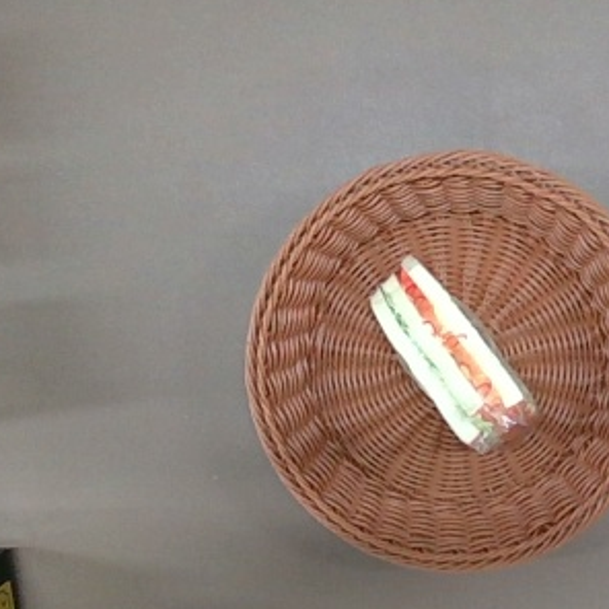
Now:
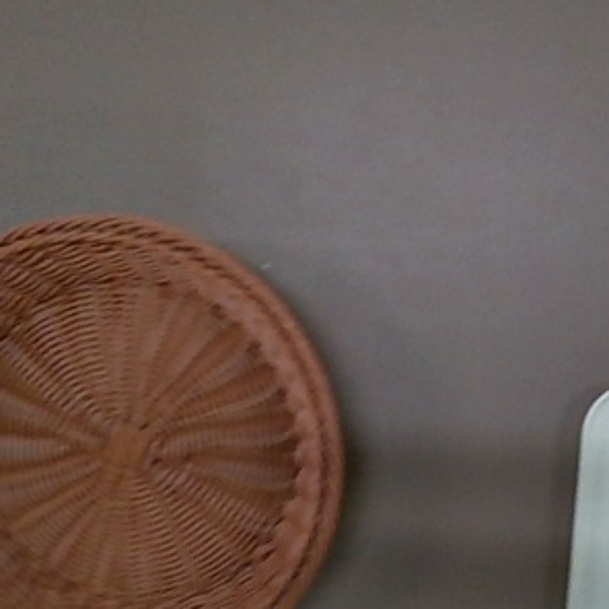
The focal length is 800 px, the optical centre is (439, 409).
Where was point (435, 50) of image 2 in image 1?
out of view
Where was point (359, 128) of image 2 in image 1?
out of view
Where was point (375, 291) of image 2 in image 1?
out of view
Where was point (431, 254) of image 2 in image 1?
out of view
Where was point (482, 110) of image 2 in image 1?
out of view
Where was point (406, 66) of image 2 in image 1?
out of view
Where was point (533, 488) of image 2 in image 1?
out of view
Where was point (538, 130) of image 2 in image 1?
out of view
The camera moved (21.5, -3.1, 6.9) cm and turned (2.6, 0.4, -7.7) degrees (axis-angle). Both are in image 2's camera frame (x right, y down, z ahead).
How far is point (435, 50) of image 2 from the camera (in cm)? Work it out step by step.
In image 1: out of view, so can't triangulate
Estimated depth ≈ 50.1 cm
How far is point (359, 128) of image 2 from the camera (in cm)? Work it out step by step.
In image 1: out of view, so can't triangulate
Estimated depth ≈ 50.9 cm
